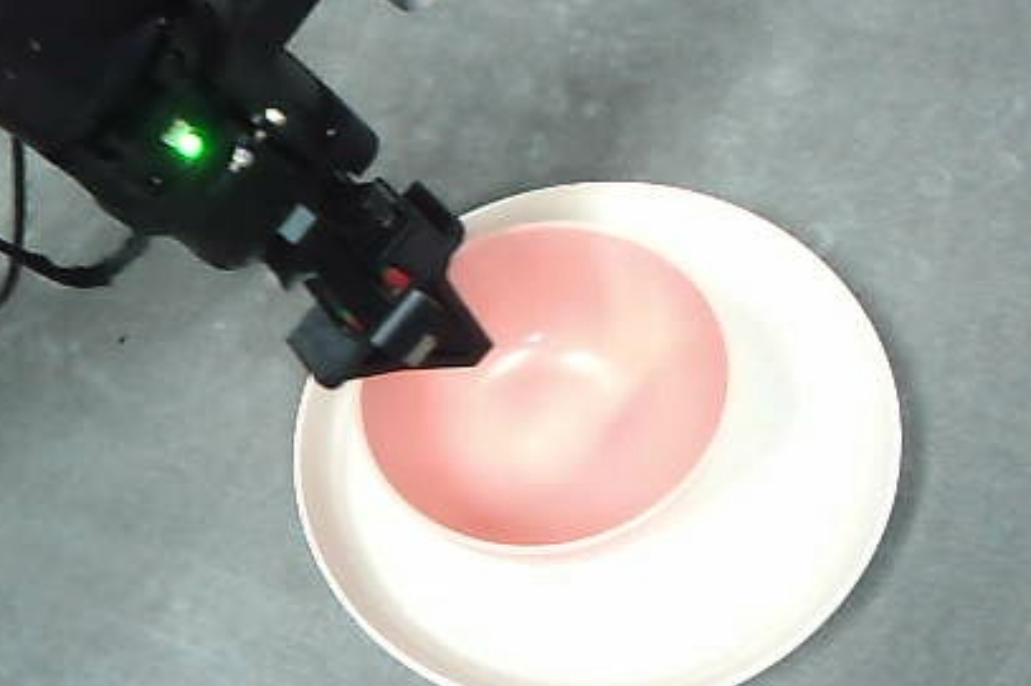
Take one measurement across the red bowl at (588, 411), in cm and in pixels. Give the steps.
True span ≈ 11.3 cm
Opposite edges: (454, 529), (652, 254)
Span in pixels = √((652 - 454)² + (529 - 254)²) = 339 px
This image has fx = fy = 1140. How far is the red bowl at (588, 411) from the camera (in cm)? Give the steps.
Depth = focal length × true span / span in pixels = 1140 × 11.3 / 339 = 38.0 cm
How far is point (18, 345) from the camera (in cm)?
48.6
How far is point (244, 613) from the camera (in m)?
0.411
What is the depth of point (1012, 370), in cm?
39.1
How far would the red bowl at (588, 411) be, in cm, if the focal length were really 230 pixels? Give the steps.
Depth = focal length × true span / span in pixels = 230 × 11.3 / 339 = 7.7 cm
